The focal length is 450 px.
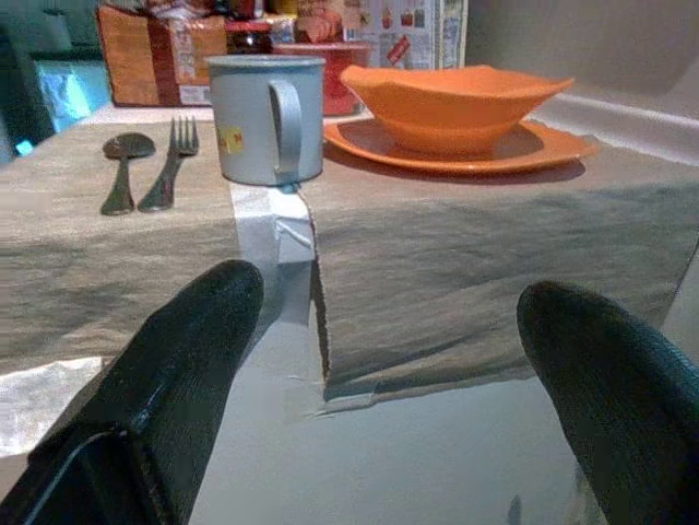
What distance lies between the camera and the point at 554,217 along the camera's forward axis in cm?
32.3

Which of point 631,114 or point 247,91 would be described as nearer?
point 247,91

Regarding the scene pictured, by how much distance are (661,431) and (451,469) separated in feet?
1.554

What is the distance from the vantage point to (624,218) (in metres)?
0.339

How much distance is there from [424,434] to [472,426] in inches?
2.05

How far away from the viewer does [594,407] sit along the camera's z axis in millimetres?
75

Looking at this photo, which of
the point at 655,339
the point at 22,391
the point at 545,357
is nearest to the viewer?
the point at 655,339

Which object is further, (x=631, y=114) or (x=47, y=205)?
(x=631, y=114)

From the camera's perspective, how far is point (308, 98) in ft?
0.972

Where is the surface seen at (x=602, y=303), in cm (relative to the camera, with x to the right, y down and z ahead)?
(4.6, 0.8, 8.1)

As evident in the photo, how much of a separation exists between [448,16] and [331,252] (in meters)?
0.440

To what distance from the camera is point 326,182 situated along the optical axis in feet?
1.061

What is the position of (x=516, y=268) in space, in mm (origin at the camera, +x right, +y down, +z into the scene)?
(123, 6, 339)

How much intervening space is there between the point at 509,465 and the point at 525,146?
0.357 meters

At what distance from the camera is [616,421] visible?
70mm

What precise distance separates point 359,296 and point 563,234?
0.161m

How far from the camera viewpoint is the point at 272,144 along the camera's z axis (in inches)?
11.68

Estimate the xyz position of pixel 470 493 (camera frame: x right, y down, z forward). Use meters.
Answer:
(0.136, 0.275, 0.519)

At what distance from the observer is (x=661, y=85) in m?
0.407

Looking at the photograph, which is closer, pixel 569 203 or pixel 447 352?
pixel 569 203

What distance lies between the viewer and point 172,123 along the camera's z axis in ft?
1.595

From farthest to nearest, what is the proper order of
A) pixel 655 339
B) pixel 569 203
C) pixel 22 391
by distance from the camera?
pixel 569 203 > pixel 22 391 > pixel 655 339

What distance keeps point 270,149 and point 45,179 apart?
171 mm
